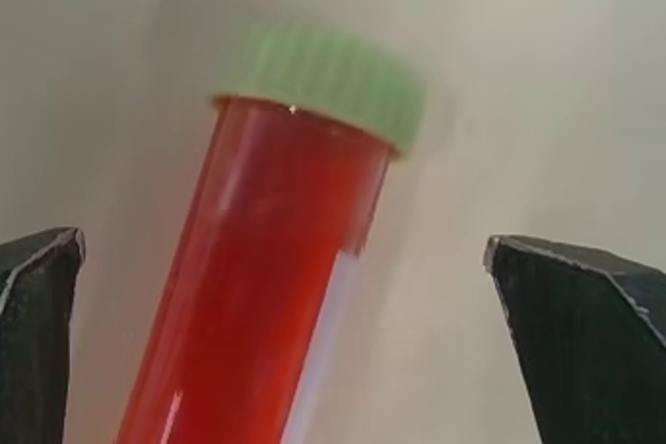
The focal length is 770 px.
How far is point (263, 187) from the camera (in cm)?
12.4
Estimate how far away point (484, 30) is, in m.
0.146
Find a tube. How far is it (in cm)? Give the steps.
Location: (249, 328)
Opposite edges: (165, 286), (321, 341)
Apparent span = √((321 − 165)² + (341 − 286)²) = 165 px
Real span ≈ 2.7 cm
Distance from the camera = focal length × real span / apparent span = 770 × 2.7 / 165 = 12.6 cm
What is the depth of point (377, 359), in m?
0.134
